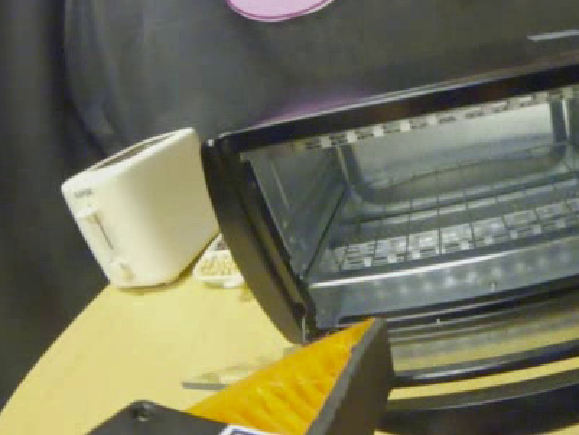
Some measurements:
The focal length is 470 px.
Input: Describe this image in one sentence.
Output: A tilted close view of a light wooden table with a white slot toaster and a black toaster oven with its door open, and an orange and black gripper in the foreground.
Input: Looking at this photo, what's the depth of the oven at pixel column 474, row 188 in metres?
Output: Roughly 0.412 meters.
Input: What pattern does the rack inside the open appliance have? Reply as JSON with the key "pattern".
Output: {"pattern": "wire grid"}
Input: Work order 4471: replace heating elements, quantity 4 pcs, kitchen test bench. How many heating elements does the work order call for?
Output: The work order calls for 4 pcs.
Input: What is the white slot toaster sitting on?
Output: The light wooden table
